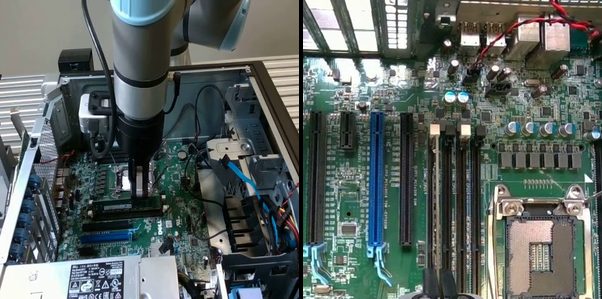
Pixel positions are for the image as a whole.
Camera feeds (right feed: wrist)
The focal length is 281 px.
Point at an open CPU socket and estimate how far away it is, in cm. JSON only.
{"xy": [541, 256], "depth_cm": 19.9}
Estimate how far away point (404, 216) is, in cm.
19.3
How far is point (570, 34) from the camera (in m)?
0.198
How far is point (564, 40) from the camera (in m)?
0.180
